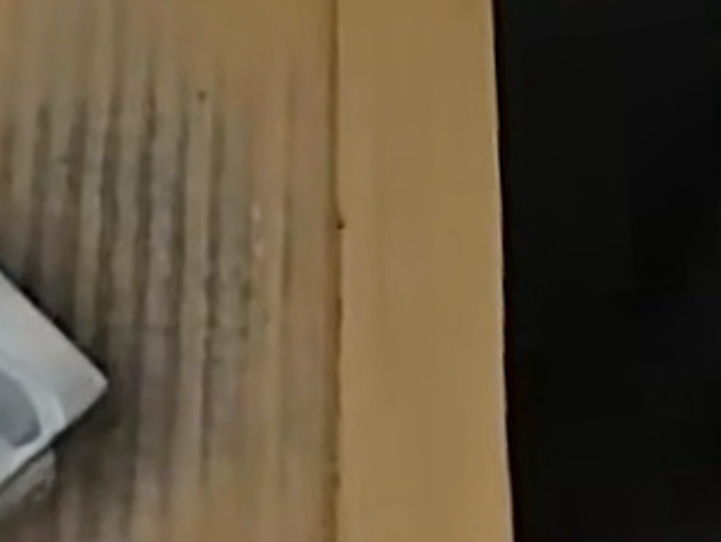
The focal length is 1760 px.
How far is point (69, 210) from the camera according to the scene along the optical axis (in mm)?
309

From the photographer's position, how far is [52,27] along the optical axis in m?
0.320

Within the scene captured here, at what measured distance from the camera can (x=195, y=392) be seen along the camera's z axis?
0.982 feet

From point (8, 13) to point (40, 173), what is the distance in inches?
1.32

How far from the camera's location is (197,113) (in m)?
0.319

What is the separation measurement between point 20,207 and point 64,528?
0.058 metres

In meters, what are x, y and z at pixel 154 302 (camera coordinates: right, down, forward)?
(-0.036, 0.006, 0.305)

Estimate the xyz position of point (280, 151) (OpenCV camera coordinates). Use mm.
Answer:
(-14, -21, 317)

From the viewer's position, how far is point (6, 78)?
0.316 m

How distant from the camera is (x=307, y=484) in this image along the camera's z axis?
0.963 ft

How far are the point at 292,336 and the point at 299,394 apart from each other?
0.036ft

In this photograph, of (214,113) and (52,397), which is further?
(214,113)

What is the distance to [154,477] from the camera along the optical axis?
0.964 ft

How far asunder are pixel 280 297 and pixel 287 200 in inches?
0.73

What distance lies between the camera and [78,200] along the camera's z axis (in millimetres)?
310

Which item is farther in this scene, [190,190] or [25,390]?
[190,190]

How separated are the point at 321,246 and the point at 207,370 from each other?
31 mm

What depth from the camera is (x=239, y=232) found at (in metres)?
0.311

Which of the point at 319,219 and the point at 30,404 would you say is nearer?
the point at 30,404

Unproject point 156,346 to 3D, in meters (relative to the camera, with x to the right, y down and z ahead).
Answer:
(-0.035, 0.013, 0.302)
